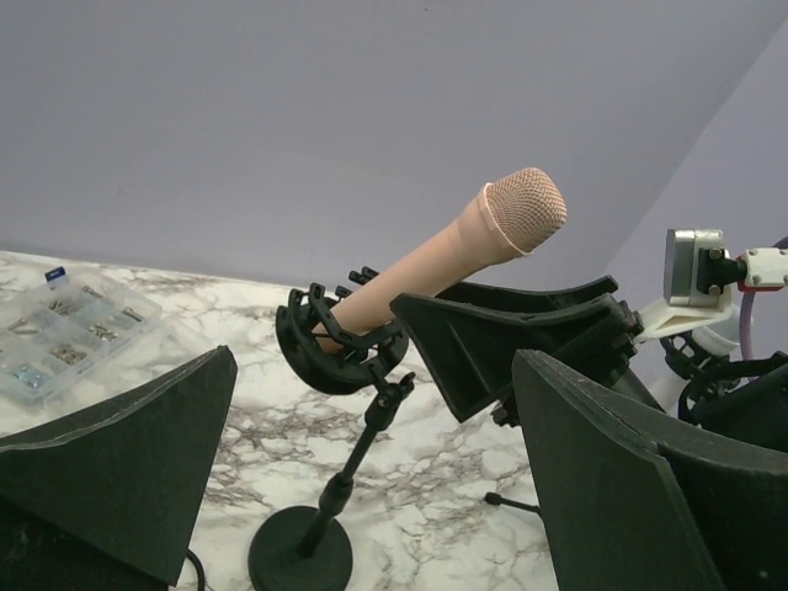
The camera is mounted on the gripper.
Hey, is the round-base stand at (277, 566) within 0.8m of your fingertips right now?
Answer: yep
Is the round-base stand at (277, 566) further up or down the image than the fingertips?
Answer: down
